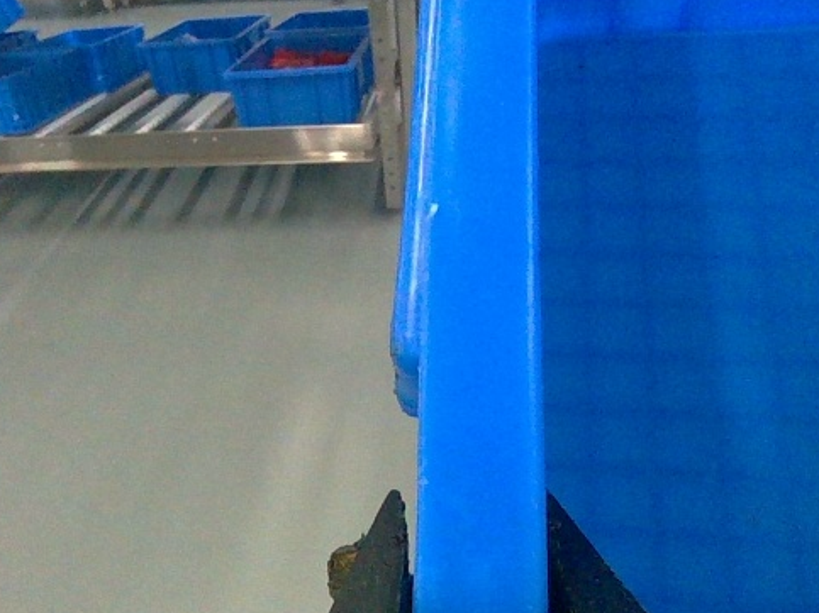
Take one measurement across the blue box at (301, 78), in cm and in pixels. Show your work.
Actual size ≈ 34.4 cm
Edges: (228, 81), (367, 76)
Size in the image = √((367 − 228)² + (81 − 76)²) = 139 px
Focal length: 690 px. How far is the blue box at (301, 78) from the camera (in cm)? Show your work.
Distance from the camera = focal length × actual size ÷ size in the image = 690 × 34.4 ÷ 139 = 170.8 cm
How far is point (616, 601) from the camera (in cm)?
7.5
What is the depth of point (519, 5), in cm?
10.7
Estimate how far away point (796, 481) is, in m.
0.227
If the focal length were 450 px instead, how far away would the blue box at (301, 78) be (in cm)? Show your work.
Distance from the camera = focal length × actual size ÷ size in the image = 450 × 34.4 ÷ 139 = 111.4 cm
